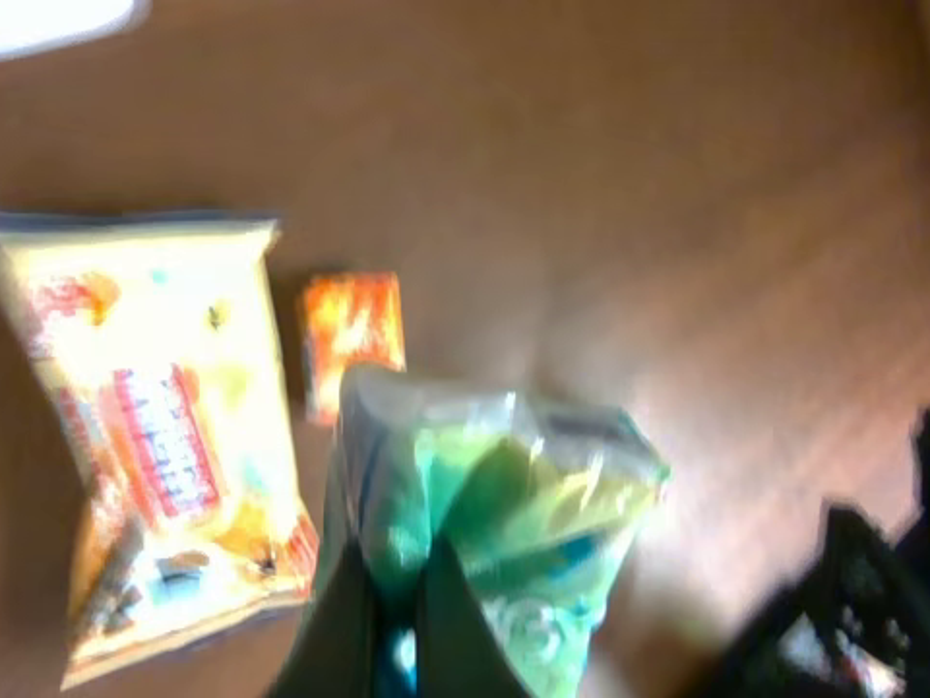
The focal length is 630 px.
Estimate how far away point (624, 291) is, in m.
0.481
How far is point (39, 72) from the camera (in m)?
0.317
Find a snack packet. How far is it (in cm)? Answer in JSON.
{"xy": [132, 293], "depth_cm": 30.5}
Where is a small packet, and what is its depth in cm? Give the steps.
Pixel: (351, 301)
Opposite edges: (305, 350), (402, 345)
Apparent size = sqrt((402 - 305)**2 + (350 - 345)**2) = 97 px
Actual size ~ 5.7 cm
Distance from the camera = focal length * actual size / apparent size = 630 * 5.7 / 97 = 37.0 cm
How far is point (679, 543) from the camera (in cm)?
50.0
